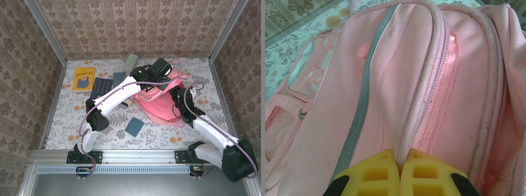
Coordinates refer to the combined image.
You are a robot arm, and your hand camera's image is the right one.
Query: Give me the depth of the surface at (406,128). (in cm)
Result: 7.7cm.
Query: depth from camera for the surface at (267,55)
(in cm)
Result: 39.2cm.
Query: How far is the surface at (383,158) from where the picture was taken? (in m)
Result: 0.078m.
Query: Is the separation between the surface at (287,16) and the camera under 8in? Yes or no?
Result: No.
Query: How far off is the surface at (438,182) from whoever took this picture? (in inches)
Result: 2.3in.
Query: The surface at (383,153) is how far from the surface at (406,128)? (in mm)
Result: 20mm.
